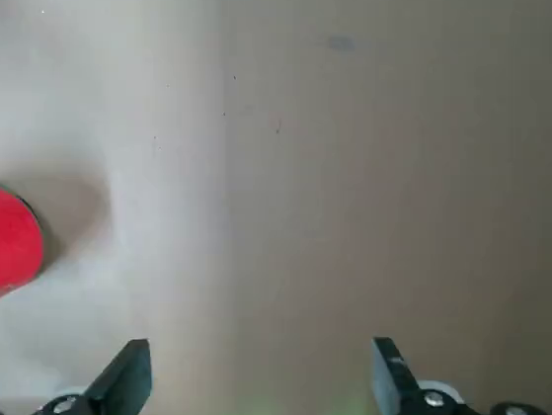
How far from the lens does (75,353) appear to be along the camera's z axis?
2.282 feet

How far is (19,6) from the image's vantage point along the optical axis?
58.2cm

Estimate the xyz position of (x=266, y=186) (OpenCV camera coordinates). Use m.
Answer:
(-0.015, -0.034, 0.607)

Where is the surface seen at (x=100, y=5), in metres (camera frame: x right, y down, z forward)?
(-0.262, -0.301, 0.573)

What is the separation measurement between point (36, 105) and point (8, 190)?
151 mm

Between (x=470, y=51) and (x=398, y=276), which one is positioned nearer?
(x=470, y=51)

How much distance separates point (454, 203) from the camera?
1.932 ft

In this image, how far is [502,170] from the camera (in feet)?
1.880

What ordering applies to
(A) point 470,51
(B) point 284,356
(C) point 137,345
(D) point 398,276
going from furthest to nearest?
(B) point 284,356
(D) point 398,276
(A) point 470,51
(C) point 137,345

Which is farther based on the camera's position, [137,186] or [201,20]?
[137,186]

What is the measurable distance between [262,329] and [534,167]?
50.5 centimetres

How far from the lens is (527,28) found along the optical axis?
0.532m

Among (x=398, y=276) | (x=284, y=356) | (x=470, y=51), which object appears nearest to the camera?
(x=470, y=51)

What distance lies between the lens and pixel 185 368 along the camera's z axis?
68.4 centimetres

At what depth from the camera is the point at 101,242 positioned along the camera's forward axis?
648 millimetres

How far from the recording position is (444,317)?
62.7 centimetres

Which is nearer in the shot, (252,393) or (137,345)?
(137,345)

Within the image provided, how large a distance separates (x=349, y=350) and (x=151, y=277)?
36.0cm

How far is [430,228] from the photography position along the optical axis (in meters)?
0.600

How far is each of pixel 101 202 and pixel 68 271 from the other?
0.462 ft

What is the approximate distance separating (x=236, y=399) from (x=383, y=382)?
2.103ft

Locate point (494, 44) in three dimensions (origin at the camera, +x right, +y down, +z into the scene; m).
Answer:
(0.315, -0.235, 0.540)

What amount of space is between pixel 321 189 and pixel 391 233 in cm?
13.3
